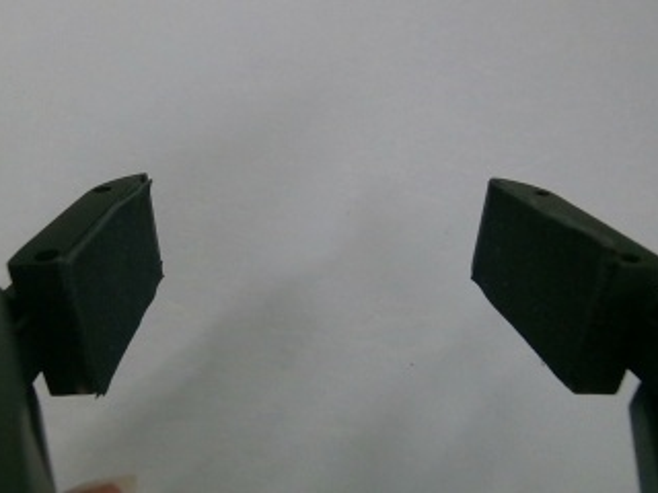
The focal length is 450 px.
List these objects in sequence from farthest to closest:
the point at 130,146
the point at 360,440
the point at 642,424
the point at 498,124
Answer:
the point at 498,124
the point at 130,146
the point at 360,440
the point at 642,424

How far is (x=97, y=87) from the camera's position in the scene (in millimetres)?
169

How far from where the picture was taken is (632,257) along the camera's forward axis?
7.8cm

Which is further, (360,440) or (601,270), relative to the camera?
(360,440)

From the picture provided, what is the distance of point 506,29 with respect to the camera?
0.672ft

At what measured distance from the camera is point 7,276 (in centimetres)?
13.2

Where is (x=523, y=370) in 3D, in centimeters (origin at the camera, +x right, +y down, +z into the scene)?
(5.8, 3.8, 14.0)

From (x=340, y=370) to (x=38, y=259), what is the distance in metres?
0.089

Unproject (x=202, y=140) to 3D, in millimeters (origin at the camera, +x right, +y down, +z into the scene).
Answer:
(-47, -40, 163)

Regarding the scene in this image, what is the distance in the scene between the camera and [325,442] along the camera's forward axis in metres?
0.124

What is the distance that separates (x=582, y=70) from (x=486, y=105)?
0.050 m

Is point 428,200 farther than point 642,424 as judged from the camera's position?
Yes

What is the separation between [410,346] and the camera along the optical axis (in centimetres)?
13.9

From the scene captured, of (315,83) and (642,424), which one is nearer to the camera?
(642,424)

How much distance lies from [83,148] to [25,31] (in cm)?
7.2

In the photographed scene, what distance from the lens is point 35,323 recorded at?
0.230ft

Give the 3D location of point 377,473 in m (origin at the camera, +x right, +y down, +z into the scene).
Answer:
(0.013, 0.062, 0.122)

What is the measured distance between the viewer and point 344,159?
0.166m

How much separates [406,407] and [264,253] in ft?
0.210

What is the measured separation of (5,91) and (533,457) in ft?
0.731

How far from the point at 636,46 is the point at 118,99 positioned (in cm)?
22.4

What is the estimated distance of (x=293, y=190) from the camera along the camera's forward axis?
158mm

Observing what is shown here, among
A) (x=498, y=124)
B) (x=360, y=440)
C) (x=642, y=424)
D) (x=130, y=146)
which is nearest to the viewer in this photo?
(x=642, y=424)
